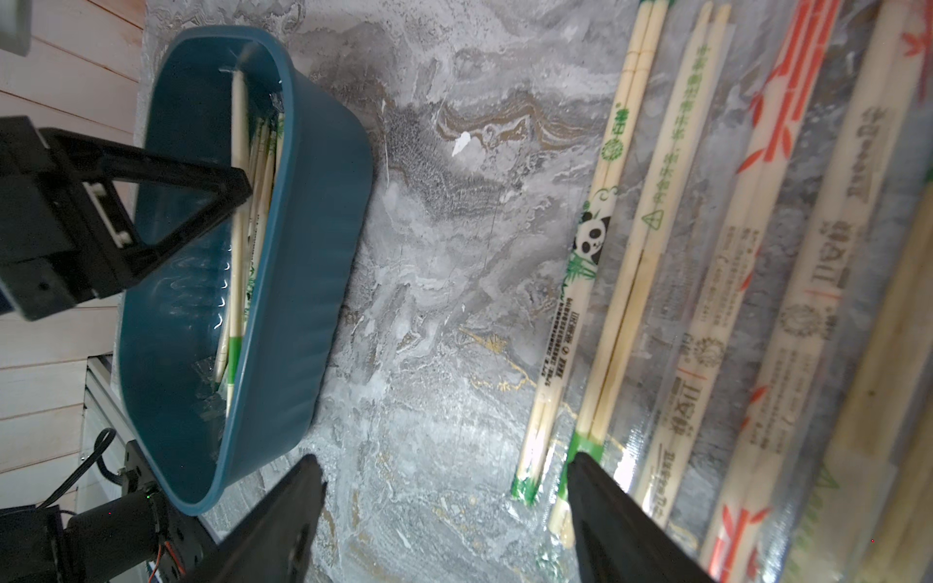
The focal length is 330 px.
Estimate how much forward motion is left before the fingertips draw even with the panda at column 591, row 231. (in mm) About 64 mm
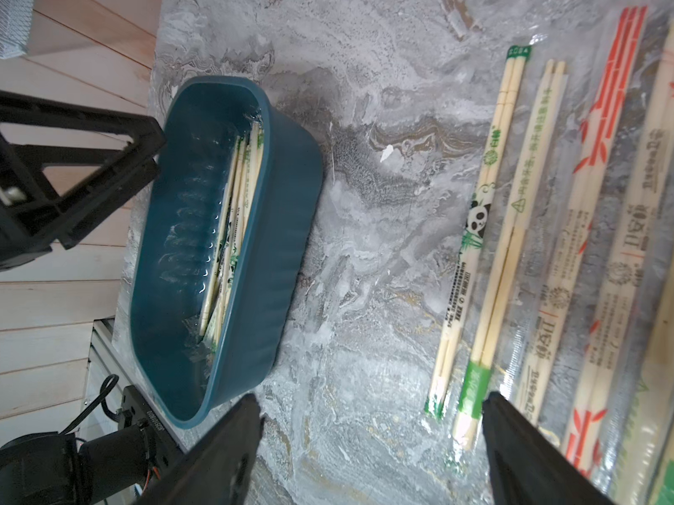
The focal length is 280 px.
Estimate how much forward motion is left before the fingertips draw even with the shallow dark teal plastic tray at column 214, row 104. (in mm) About 218 mm
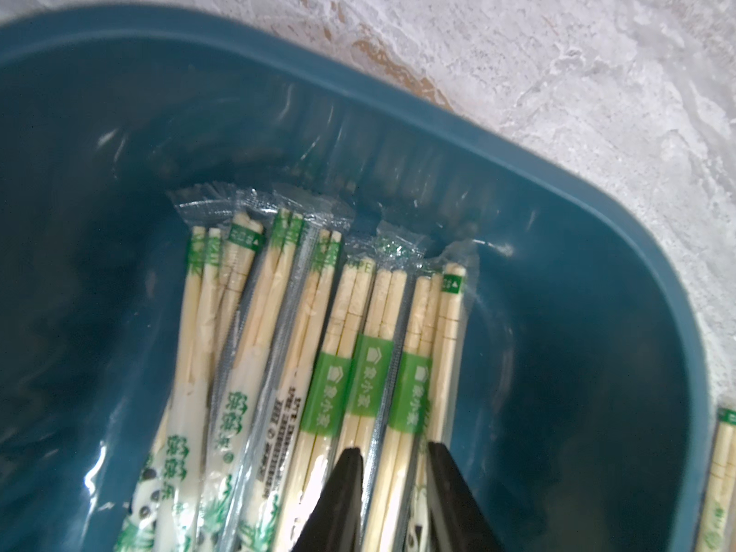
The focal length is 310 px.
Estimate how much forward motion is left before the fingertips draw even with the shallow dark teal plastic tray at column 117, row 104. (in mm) About 8 mm
